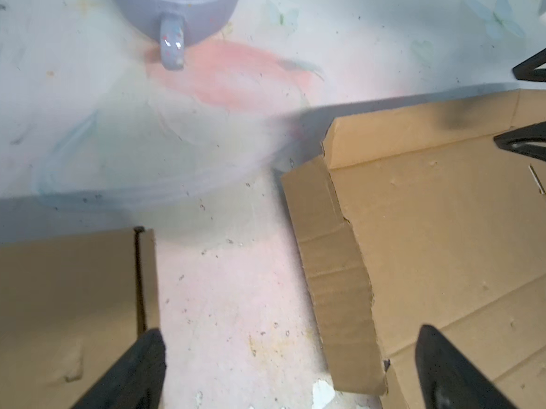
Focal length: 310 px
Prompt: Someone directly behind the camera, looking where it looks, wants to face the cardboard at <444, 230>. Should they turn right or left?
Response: right

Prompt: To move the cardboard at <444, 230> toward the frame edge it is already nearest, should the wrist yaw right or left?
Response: left

